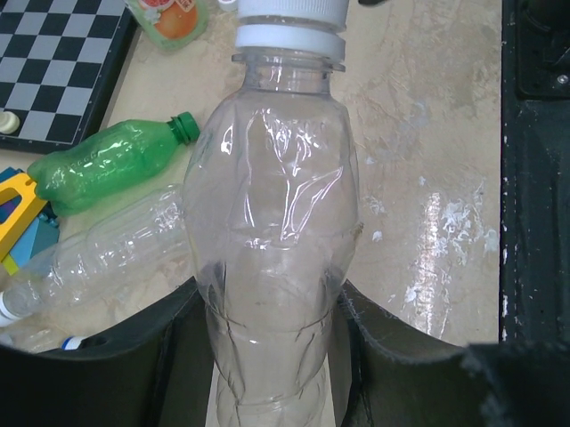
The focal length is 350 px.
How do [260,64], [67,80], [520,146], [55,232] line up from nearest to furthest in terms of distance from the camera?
[260,64], [520,146], [55,232], [67,80]

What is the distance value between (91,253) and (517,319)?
0.367 metres

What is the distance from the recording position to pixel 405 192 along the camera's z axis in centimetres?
33.1

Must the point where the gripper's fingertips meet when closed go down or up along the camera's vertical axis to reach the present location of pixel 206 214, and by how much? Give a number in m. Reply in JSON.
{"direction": "up", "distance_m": 0.025}

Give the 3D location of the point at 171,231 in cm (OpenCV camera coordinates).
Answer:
(-10.2, 1.3, 29.7)

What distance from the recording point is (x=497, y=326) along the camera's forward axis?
0.940ft

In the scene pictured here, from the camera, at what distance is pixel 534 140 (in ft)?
1.065

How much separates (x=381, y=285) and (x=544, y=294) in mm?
132

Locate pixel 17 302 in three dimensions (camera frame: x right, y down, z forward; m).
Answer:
(-0.247, 0.077, 0.310)

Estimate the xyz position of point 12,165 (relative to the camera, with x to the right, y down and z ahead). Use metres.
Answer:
(-0.325, -0.060, 0.401)

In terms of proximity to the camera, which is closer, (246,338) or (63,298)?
(246,338)

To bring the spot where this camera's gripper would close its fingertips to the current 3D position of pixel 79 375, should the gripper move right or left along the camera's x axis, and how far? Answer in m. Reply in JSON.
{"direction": "left", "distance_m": 0.020}

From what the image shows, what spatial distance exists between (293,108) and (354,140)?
279 mm

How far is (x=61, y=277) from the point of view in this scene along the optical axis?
0.306 metres

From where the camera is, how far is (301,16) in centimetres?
8.2

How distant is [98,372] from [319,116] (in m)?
0.071

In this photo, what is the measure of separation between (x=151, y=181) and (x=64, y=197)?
8.2cm

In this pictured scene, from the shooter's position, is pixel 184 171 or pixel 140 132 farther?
pixel 184 171

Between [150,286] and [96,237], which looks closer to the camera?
[96,237]

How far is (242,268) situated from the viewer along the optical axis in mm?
87

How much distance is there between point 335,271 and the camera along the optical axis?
9.5cm

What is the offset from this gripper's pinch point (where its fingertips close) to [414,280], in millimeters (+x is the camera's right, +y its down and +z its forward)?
(118, 33, 158)

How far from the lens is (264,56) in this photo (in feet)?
0.282

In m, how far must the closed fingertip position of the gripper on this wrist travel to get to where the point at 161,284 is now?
0.226

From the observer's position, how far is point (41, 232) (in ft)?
1.120

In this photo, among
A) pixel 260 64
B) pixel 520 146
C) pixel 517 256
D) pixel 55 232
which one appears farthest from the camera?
pixel 55 232

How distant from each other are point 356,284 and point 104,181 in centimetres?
25.6
